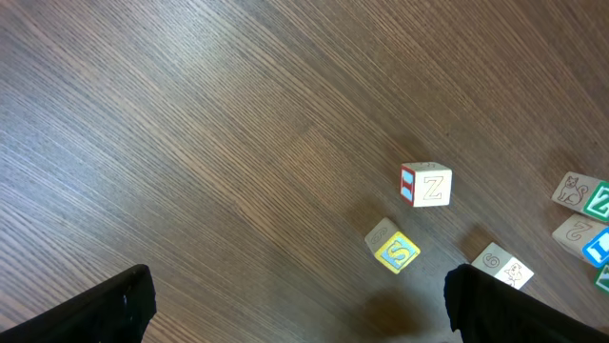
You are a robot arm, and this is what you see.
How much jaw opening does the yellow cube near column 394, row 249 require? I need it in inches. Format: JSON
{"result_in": 1.6}

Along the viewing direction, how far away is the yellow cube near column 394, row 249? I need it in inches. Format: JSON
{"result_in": 10.0}

